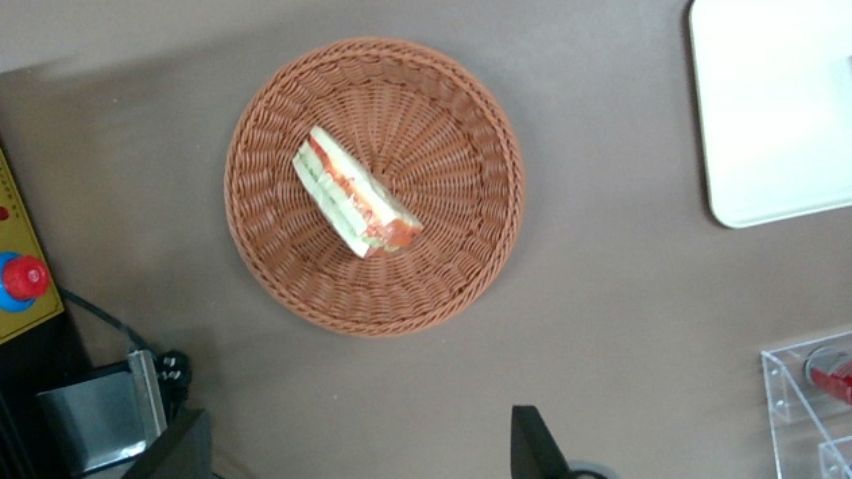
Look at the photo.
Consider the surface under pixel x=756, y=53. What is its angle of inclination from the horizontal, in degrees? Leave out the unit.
1

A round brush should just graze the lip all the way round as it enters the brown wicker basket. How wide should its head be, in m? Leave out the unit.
0.274

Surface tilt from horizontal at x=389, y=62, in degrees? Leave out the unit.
63

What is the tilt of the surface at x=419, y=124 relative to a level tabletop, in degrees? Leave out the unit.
4

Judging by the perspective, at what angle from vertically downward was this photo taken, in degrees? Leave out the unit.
12

